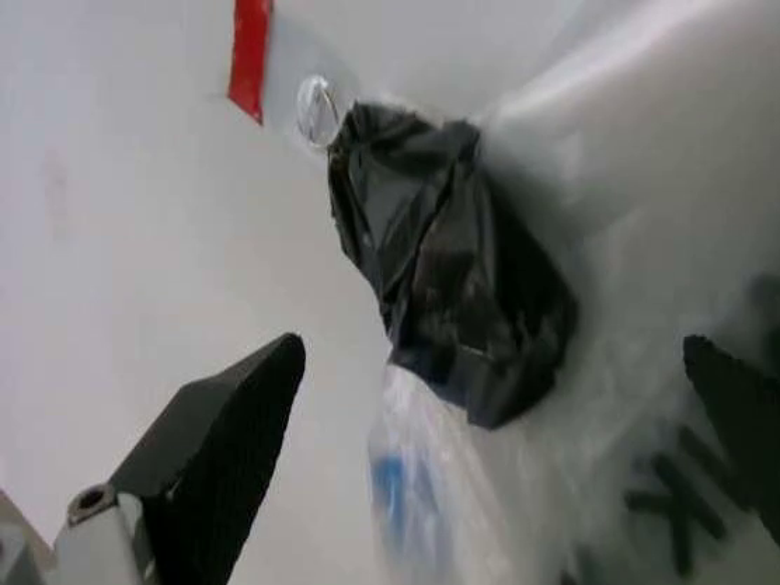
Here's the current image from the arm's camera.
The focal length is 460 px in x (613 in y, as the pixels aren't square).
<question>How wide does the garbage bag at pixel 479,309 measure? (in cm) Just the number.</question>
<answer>6.1</answer>
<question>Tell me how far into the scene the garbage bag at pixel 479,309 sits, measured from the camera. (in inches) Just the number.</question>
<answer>6.4</answer>
